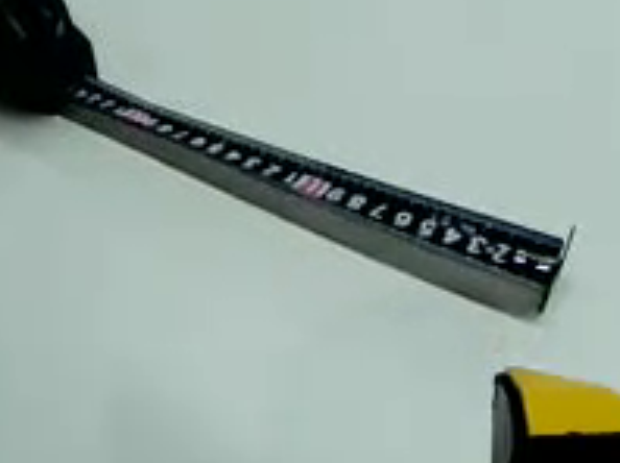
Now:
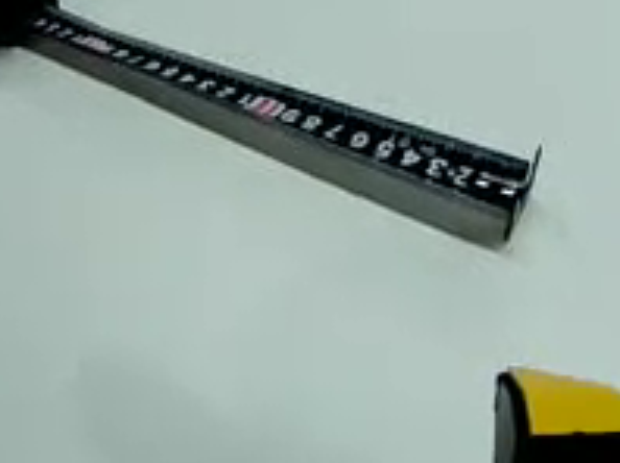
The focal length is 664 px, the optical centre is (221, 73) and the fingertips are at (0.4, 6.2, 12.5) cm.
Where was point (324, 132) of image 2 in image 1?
[368, 211]
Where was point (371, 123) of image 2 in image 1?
[413, 203]
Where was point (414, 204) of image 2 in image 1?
[455, 280]
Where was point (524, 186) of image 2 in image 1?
[558, 262]
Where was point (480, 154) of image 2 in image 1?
[517, 232]
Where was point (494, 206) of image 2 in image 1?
[531, 282]
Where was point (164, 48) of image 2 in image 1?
[209, 125]
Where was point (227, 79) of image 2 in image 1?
[272, 158]
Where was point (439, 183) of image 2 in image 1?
[479, 259]
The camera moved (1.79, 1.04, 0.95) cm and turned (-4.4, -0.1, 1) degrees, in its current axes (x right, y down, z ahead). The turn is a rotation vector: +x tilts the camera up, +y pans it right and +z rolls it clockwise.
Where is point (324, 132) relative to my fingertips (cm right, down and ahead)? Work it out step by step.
Same point in image 1: (368, 211)
Lens distortion: small
With the camera's turn undone = (368, 211) rotated by (4.4, 0.1, -1) degrees = (369, 156)
Disparity in x = 369 − 324 = 45 px
Pixels from centre = 369 − 221 = 148 px
Depth = (focal length × move right − pixels from centre × move ahead) ÷ disparity = (664 × 1.79 − 148 × 0.95) ÷ 45 = (1188.56 − 140.6) ÷ 45 = 1047.96 ÷ 45 = 23.3 cm
Right of the camera = (x − centre x) × depth ÷ focal length = (324 − 221) × 23.3 ÷ 664 = 3.6 cm
Down from the camera = (y − centre y) × depth ÷ focal length = (132 − 73) × 23.3 ÷ 664 = 2.1 cm
Offset = (right, down, depth) − fingertips = (3.6, 2.1, 23.3) − (0.4, 6.2, 12.5) = (3.2, -4.1, 10.8) cm
Between the fingers? no
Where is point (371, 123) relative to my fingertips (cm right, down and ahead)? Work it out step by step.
Same point in image 1: (413, 203)
Lens distortion: too large to triangulate
Estimated depth ≈ 23.0 cm
Right of the camera = (x − centre x) × depth ÷ focal length = (371 − 221) × 23.0 ÷ 664 = 5.2 cm
Down from the camera = (y − centre y) × depth ÷ focal length = (123 − 73) × 23.0 ÷ 664 = 1.7 cm
Offset = (right, down, depth) − fingertips = (5.2, 1.7, 23.0) − (0.4, 6.2, 12.5) = (4.8, -4.5, 10.5) cm
Between the fingers? no
